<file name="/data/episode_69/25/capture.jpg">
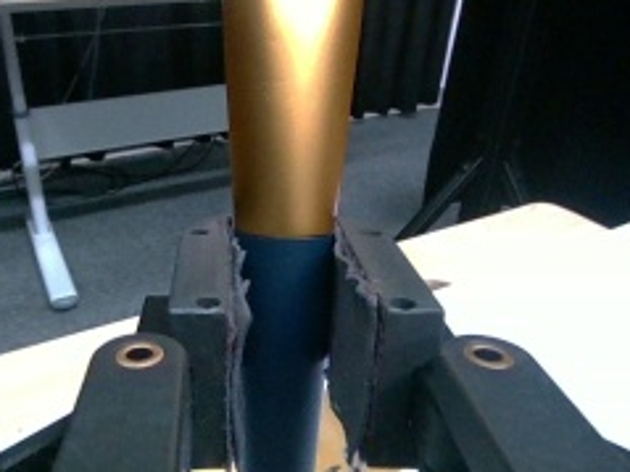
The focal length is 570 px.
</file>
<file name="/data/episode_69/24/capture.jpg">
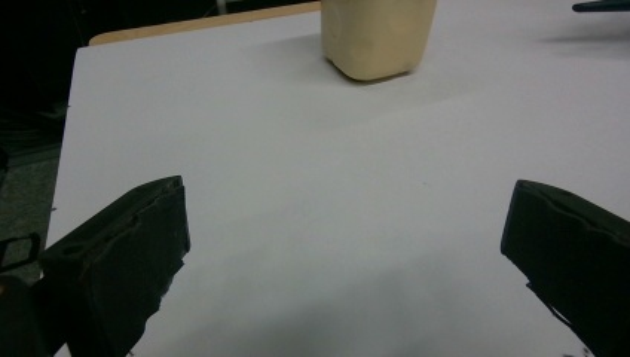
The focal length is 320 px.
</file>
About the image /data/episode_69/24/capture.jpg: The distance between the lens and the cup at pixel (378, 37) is 27cm.
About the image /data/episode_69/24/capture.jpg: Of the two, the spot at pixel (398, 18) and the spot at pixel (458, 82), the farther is the spot at pixel (458, 82).
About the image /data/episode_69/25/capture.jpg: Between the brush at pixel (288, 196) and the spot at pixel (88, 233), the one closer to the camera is the brush at pixel (288, 196).
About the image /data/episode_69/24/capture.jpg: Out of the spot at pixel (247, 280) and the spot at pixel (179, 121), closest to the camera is the spot at pixel (247, 280).
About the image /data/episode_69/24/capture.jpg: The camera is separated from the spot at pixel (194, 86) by 30cm.
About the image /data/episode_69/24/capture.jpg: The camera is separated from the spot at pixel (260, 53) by 35cm.
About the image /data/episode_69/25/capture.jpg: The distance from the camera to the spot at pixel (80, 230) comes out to 167cm.
